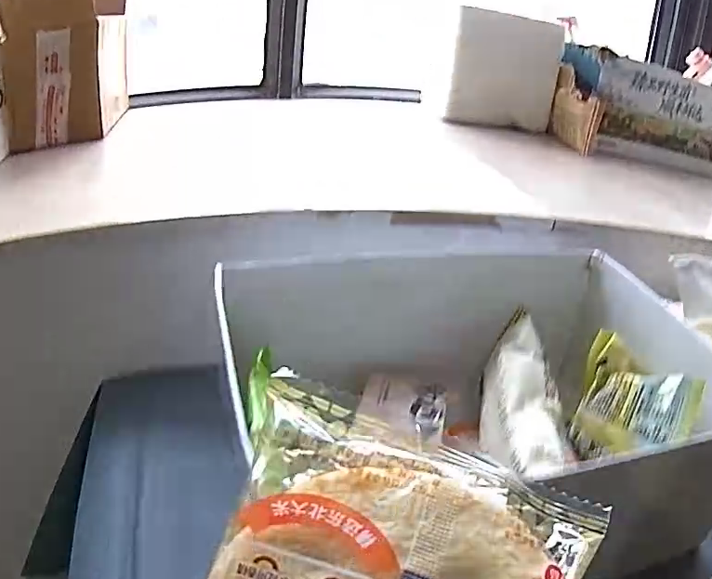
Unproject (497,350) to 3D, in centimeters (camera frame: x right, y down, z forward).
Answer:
(10.1, 4.2, 39.7)

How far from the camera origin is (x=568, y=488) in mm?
214

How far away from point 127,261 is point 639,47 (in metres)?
1.053

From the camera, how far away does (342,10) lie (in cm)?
88.7

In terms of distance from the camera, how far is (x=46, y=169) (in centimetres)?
54.1

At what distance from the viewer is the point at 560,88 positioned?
0.774 meters

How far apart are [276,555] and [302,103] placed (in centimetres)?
83.1

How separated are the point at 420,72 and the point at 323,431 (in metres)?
0.954

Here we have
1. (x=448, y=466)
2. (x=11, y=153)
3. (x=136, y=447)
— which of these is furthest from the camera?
(x=11, y=153)

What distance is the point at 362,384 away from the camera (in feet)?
1.335

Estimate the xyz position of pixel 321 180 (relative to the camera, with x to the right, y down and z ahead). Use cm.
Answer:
(-3.0, -9.5, 48.9)

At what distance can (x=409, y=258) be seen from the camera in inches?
15.12

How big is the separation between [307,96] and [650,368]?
72.4 centimetres

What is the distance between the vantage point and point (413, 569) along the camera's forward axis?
0.309 feet

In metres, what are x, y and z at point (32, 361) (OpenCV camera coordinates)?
(-0.269, 0.044, 0.419)

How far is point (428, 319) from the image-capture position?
0.405m

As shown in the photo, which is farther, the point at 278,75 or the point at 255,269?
the point at 278,75

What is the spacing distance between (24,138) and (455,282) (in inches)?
22.50

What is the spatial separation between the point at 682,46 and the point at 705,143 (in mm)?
305

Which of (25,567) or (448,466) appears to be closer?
(448,466)

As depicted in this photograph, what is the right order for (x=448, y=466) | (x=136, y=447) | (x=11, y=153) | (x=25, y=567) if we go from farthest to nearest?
1. (x=11, y=153)
2. (x=25, y=567)
3. (x=136, y=447)
4. (x=448, y=466)

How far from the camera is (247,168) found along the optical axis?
517 millimetres
